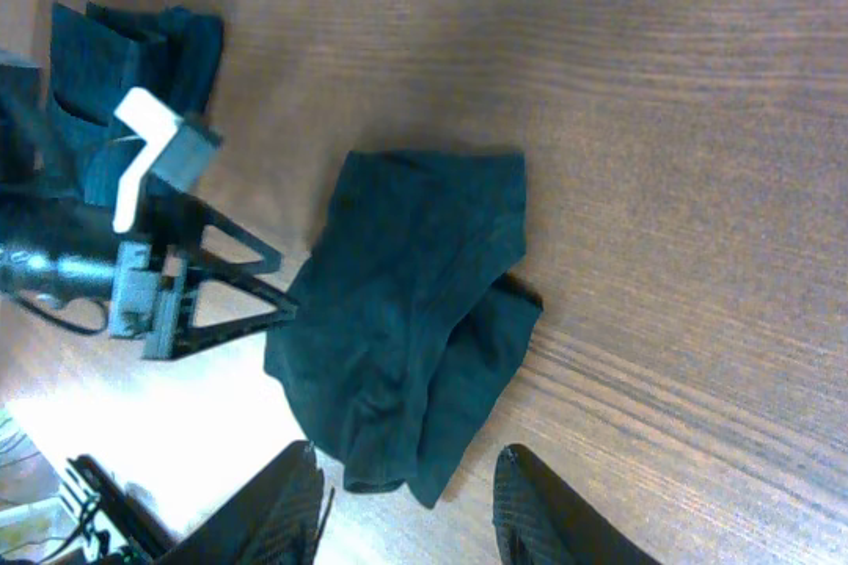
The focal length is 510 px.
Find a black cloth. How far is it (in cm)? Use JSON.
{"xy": [394, 360], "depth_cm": 32.3}
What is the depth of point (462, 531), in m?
0.325
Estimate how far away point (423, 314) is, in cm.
30.6
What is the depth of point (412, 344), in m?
0.311
